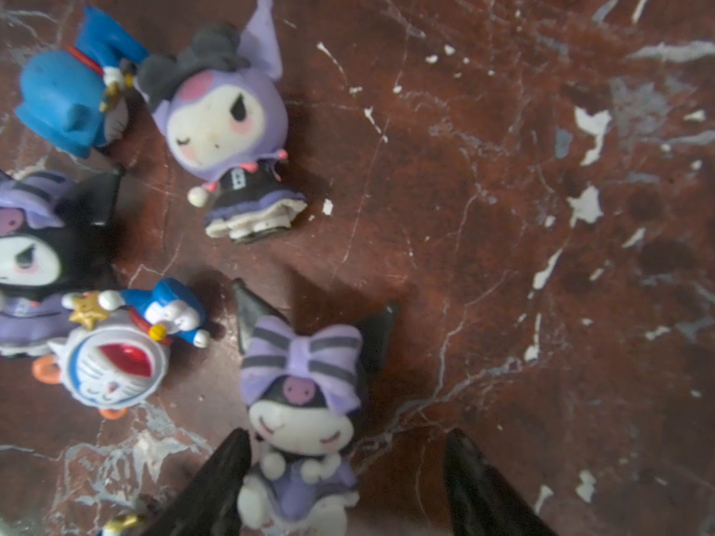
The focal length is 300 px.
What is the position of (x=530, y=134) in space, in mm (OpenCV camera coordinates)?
(56, -41, 102)

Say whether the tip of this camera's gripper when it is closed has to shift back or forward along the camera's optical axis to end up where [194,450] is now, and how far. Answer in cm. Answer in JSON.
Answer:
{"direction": "forward", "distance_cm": 1.9}

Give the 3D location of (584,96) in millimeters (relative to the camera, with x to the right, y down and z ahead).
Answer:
(72, -51, 100)

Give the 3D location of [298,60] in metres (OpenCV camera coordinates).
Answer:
(-0.022, -0.072, 0.112)

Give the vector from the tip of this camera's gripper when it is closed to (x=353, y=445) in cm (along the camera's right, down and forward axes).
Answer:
(0.4, 0.7, 1.1)

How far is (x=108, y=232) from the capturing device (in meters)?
0.11

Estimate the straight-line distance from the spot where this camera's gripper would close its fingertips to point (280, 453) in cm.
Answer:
2.2

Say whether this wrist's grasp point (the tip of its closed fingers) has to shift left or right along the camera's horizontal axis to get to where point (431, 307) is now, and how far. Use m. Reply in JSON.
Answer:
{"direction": "right", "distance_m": 0.030}

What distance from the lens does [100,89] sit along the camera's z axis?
0.327ft

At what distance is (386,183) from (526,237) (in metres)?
0.05

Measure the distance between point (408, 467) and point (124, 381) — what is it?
0.10 metres

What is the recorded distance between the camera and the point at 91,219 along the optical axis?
104mm

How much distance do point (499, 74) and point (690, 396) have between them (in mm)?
109

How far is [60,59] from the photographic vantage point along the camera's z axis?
0.315ft

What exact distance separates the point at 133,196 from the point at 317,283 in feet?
0.28

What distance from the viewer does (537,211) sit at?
0.330 ft

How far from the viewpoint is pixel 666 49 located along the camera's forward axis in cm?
9.7

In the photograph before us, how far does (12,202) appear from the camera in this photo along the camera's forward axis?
0.09 metres

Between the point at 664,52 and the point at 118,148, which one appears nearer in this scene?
the point at 664,52

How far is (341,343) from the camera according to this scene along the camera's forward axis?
78 mm

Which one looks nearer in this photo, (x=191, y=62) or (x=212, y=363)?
(x=191, y=62)

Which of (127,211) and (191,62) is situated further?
(127,211)

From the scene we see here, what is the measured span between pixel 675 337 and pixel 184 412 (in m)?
0.17

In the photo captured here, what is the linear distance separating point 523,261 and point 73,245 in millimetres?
151

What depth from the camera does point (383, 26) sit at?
10.8 centimetres
